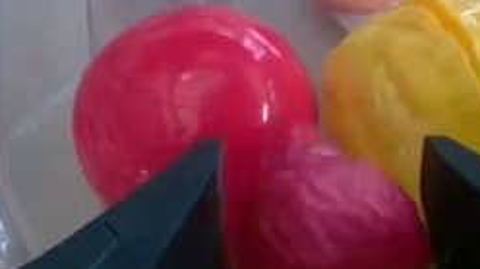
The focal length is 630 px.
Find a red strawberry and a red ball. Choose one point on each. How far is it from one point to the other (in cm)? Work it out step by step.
Red strawberry: at (330, 239), depth ≈ 9.5 cm
Red ball: at (182, 101), depth ≈ 12.2 cm
Offset across the image ≈ 3.2 cm
Depth offset = 12.2 - 9.5 = 2.7 cm
Total distance = √(offset across the image² + depth offset²) = √(3.2² + 2.7²) = 4.2 cm
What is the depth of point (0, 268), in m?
0.162
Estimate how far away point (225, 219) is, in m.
0.099
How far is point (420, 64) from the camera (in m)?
0.123
